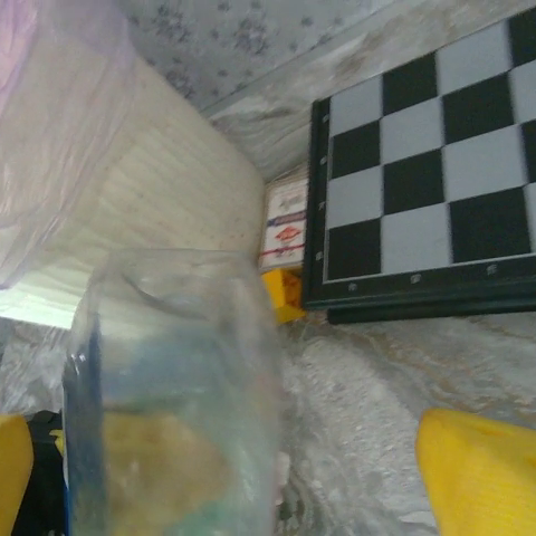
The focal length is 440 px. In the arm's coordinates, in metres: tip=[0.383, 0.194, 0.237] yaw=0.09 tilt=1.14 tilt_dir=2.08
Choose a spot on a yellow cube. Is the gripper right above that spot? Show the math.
Yellow cube: at (283, 285)
Where the gripper would land: (470, 478)
Error right in the picture ~ -0.096 m
Error up in the picture ~ 0.141 m
Picture right, in the arm's axes = (cos(yaw), sin(yaw)) = (cos(0.09), sin(0.09)) = (0.996, 0.090)
Picture up, in the arm's axes = (-sin(yaw), cos(yaw)) = (-0.090, 0.996)
Move = error right * picture right + error up * picture up = -0.096 * (0.996, 0.090) + 0.141 * (-0.090, 0.996) = (-0.108, 0.132) m
New position = tip + move = (0.383, 0.194) + (-0.108, 0.132) = (0.275, 0.326) m
Length of the move = sqrt((-0.108)**2 + 0.132**2) = 0.171 m
Lined up (within 0.02 m)? 0.171 >= 0.02, so no
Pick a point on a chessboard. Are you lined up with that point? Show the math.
Chessboard: at (442, 201)
Where the gripper would land: (470, 478)
Error right in the picture ~ 0.029 m (as if seen from straight overhead; perspective puts the point's pixel left of the landing spot)
Error up in the picture ~ 0.149 m
Picture right, in the arm's axes = (cos(yaw), sin(yaw)) = (cos(0.09), sin(0.09)) = (0.996, 0.090)
Picture up, in the arm's axes = (-sin(yaw), cos(yaw)) = (-0.090, 0.996)
Move = error right * picture right + error up * picture up = 0.029 * (0.996, 0.090) + 0.149 * (-0.090, 0.996) = (0.015, 0.151) m
New position = tip + move = (0.383, 0.194) + (0.015, 0.151) = (0.398, 0.345) m
Length of the move = sqrt(0.015**2 + 0.151**2) = 0.152 m
Lined up (within 0.02 m)? 0.152 >= 0.02, so no
